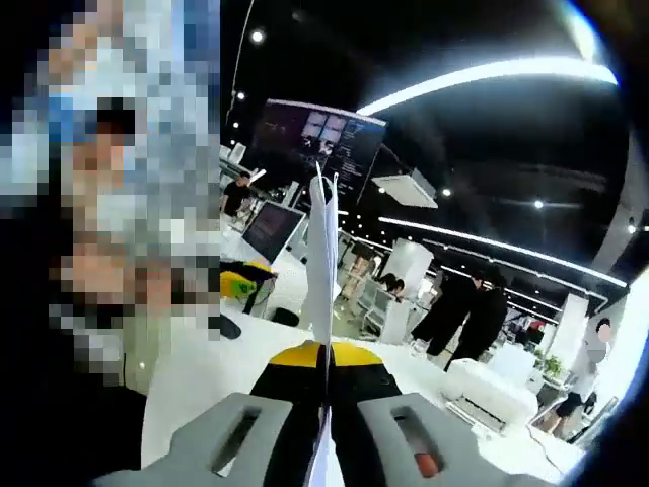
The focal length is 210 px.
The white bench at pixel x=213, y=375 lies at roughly 1.0 feet from the camera.
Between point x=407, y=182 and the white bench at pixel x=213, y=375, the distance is 10.6 feet.
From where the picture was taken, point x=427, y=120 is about 6.5 feet away.
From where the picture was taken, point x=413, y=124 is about 7.2 feet away.
